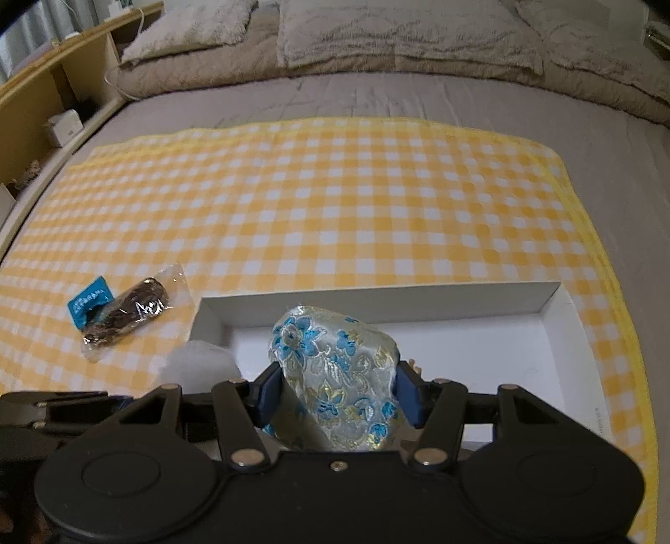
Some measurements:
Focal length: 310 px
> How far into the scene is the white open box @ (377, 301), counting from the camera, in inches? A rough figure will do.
about 10in
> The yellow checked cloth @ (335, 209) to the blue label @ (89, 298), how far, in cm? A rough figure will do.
about 32cm
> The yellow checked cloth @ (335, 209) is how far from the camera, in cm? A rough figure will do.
about 36cm
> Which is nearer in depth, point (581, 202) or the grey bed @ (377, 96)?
point (581, 202)
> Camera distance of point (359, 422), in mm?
about 122mm
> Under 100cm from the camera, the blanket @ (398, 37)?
yes
